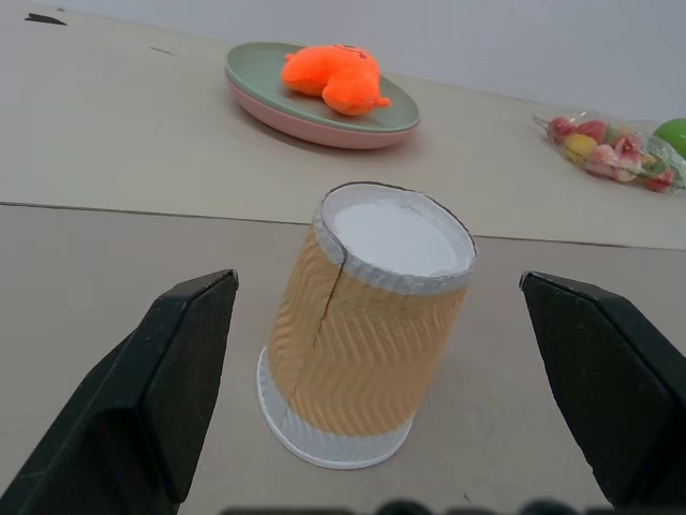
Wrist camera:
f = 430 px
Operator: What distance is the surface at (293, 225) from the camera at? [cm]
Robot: 25.8 cm
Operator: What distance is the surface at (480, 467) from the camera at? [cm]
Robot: 16.9 cm
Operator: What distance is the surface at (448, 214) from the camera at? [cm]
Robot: 15.4 cm
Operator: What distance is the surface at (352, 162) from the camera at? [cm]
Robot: 34.6 cm
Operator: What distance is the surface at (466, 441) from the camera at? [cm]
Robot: 17.7 cm
